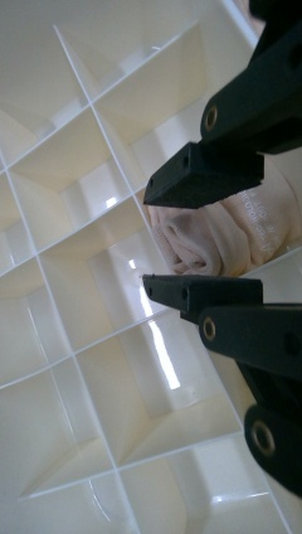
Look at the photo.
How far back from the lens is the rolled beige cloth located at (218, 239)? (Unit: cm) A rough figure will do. about 11 cm
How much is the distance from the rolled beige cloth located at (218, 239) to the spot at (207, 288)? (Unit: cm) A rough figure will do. about 4 cm
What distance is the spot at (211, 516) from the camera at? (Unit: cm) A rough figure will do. about 15 cm
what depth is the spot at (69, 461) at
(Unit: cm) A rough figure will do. about 16 cm
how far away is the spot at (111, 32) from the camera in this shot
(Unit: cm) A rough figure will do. about 17 cm
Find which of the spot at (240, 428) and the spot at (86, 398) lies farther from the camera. the spot at (86, 398)
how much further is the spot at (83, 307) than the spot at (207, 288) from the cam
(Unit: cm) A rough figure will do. about 9 cm
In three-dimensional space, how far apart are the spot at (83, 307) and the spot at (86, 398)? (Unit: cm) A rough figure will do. about 7 cm
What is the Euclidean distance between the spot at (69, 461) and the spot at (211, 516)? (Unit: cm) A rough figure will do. about 9 cm
